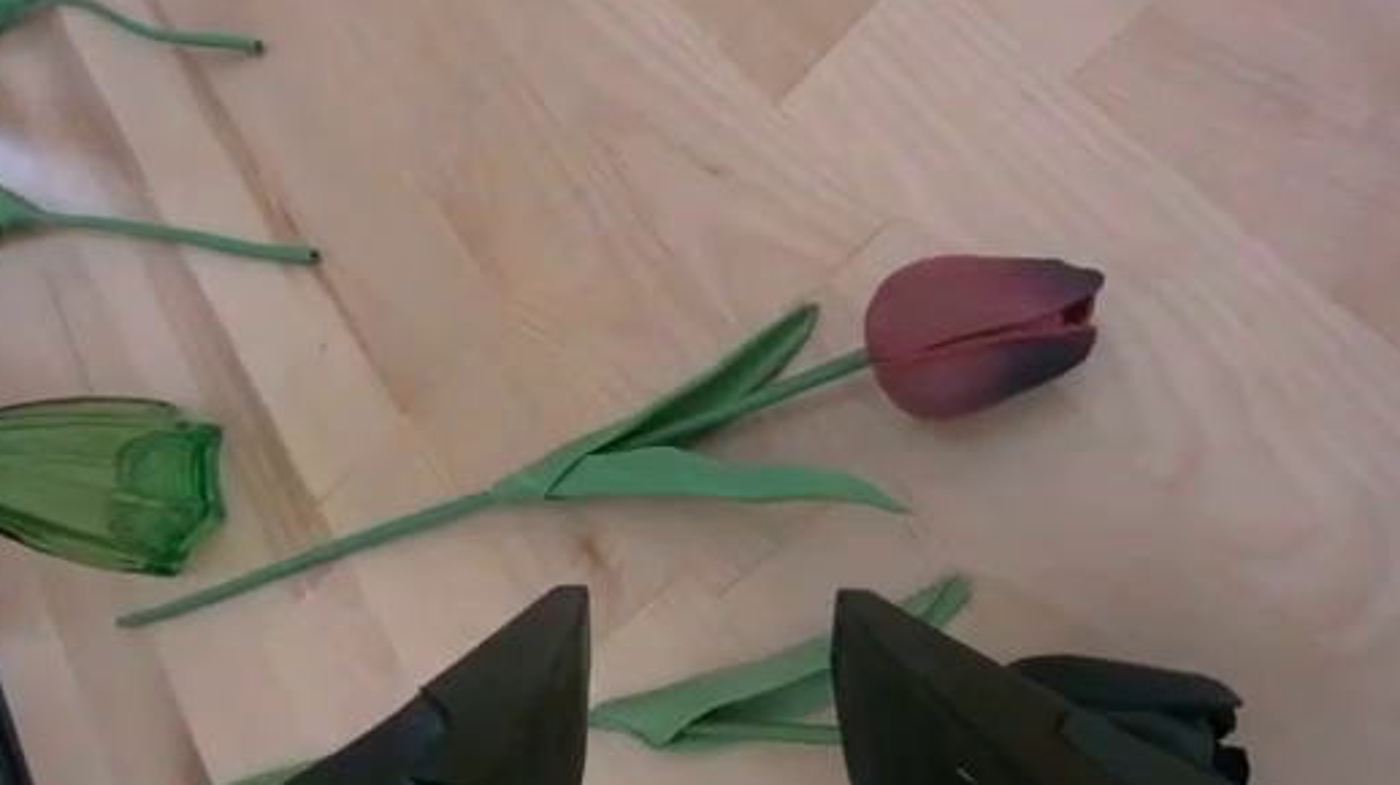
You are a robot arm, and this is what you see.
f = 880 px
Question: The dark red tulip @ (976, 318), length end to end, in mm?
Answer: 43 millimetres

Question: What is the depth value of the dark red tulip @ (976, 318), in mm?
Answer: 172 millimetres

Question: What does the dark red tulip @ (976, 318) measure across, in mm?
Answer: 30 millimetres

Question: What's the length of the vector from the dark red tulip @ (976, 318) to the long leaf @ (659, 472), in mm?
Answer: 85 millimetres

Question: how far away is the long leaf @ (659, 472) from the camera in this shot
(Unit: mm)
Answer: 222 millimetres

